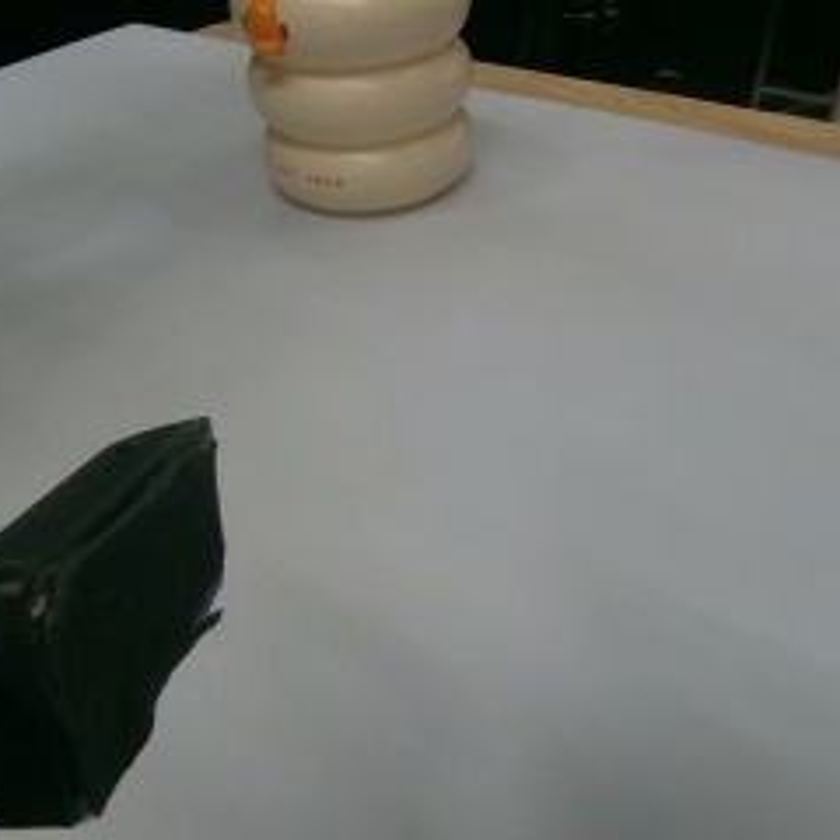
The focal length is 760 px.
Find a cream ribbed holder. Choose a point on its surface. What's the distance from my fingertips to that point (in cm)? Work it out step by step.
Where the fingertips would meet: pixel (524, 464), depth ≈ 11.2 cm
Cream ribbed holder: pixel (358, 68), depth ≈ 30.6 cm
Forward = object depth − fingertip depth = 30.6 − 11.2 = 19.4 cm
Right of the fingertips ≈ -5.1 cm
Down from the fingertips ≈ -14.8 cm
Straight-line distance = √(forward² + right² + down²) = √(19.4² + (-5.1)² + (-14.8)²) = 24.9 cm
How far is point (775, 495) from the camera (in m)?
0.217
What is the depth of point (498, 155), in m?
0.394
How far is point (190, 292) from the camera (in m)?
0.309
